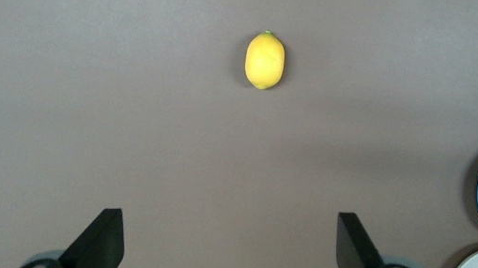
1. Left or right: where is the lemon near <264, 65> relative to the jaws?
Looks like right.
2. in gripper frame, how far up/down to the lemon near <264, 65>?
It's 2.8 in up in the gripper's frame.
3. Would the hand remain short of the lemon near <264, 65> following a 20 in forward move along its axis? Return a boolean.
false
